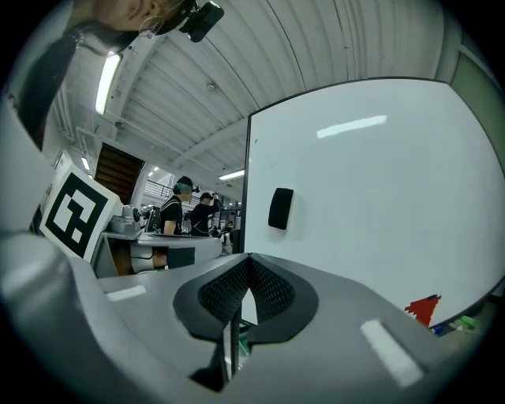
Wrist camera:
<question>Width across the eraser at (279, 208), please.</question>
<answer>About 0.052 m.</answer>
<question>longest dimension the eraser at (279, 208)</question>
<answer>About 0.110 m.</answer>
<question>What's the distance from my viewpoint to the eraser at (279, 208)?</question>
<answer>About 0.310 m.</answer>
